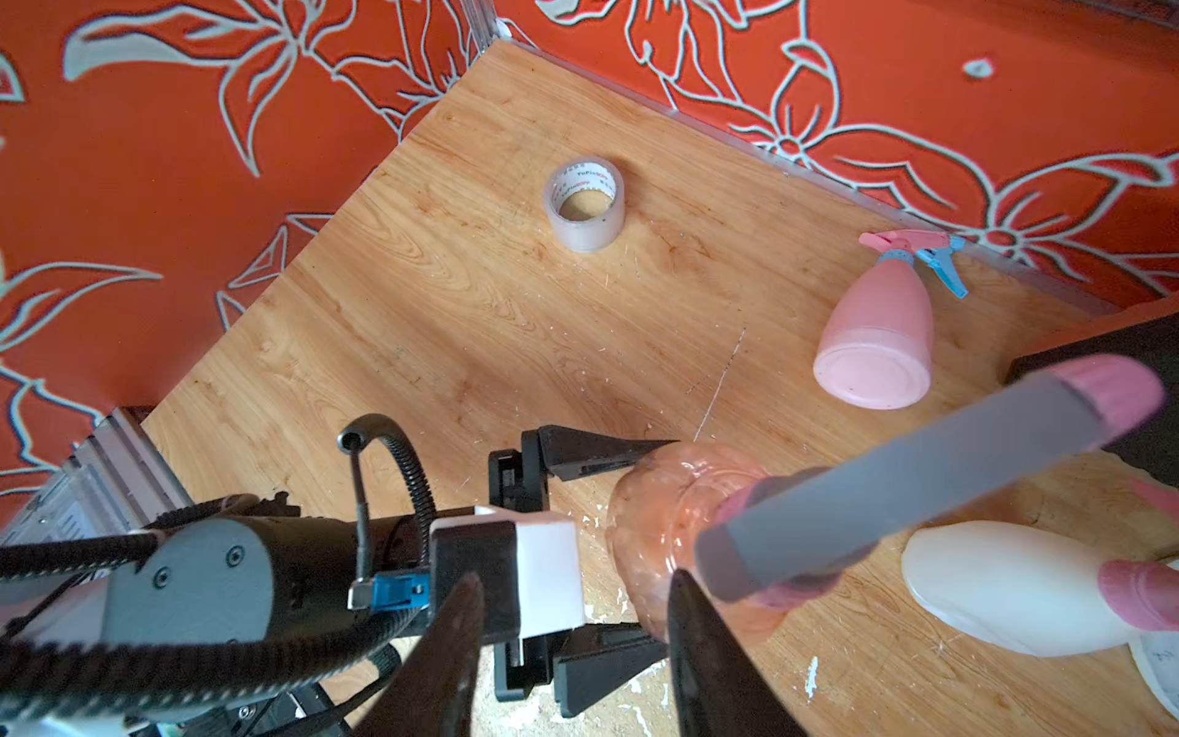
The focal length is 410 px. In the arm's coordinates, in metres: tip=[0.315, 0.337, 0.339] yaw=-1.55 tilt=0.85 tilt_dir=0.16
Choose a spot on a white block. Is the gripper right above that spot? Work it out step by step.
White block: at (548, 573)
Where the gripper would land: (632, 550)
Error right in the image ≈ -0.017 m
Error up in the image ≈ 0.001 m
Image right, in the arm's axes = (cos(yaw), sin(yaw)) = (cos(-1.55), sin(-1.55)) = (0.021, -1.000)
Image up, in the arm's axes = (-sin(yaw), cos(yaw)) = (1.000, 0.021)
Move = error right * image right + error up * image up = -0.017 * (0.021, -1.000) + 0.001 * (1.000, 0.021) = (0.001, 0.017) m
Goal = tip + move = (0.315, 0.337) + (0.001, 0.017) = (0.316, 0.354) m
Length of the move = sqrt(0.001^2 + 0.017^2) = 0.017 m
Lined up (within 0.02 m)? 0.017 < 0.02, so yes
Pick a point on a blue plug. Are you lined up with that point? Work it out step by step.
Blue plug: at (396, 591)
Where the gripper would land: (632, 550)
Error right in the image ≈ -0.065 m
Error up in the image ≈ -0.004 m
Image right, in the arm's axes = (cos(yaw), sin(yaw)) = (cos(-1.55), sin(-1.55)) = (0.021, -1.000)
Image up, in the arm's axes = (-sin(yaw), cos(yaw)) = (1.000, 0.021)
Move = error right * image right + error up * image up = -0.065 * (0.021, -1.000) + (-0.004) * (1.000, 0.021) = (-0.005, 0.065) m
Goal = tip + move = (0.315, 0.337) + (-0.005, 0.065) = (0.310, 0.402) m
Length of the move = sqrt((-0.005)^2 + 0.065^2) = 0.065 m
Lined up (within 0.02 m)? 0.065 >= 0.02, so no
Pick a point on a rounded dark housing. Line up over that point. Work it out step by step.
Rounded dark housing: at (211, 573)
Where the gripper would land: (632, 550)
Error right in the image ≈ -0.138 m
Error up in the image ≈ -0.001 m
Image right, in the arm's axes = (cos(yaw), sin(yaw)) = (cos(-1.55), sin(-1.55)) = (0.021, -1.000)
Image up, in the arm's axes = (-sin(yaw), cos(yaw)) = (1.000, 0.021)
Move = error right * image right + error up * image up = -0.138 * (0.021, -1.000) + (-0.001) * (1.000, 0.021) = (-0.004, 0.138) m
Goal = tip + move = (0.315, 0.337) + (-0.004, 0.138) = (0.311, 0.475) m
Length of the move = sqrt((-0.004)^2 + 0.138^2) = 0.138 m
Already lined up (within 0.02 m)? 0.138 >= 0.02, so no
